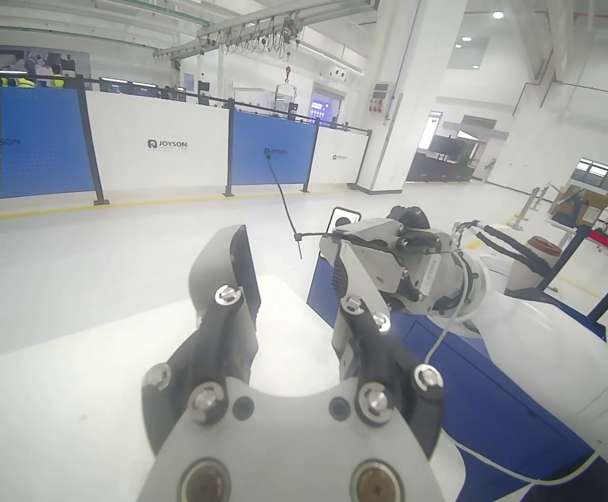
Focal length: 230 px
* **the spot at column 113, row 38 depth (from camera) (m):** 4.43
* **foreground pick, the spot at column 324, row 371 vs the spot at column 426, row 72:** spot at column 324, row 371
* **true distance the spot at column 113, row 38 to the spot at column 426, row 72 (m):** 6.44
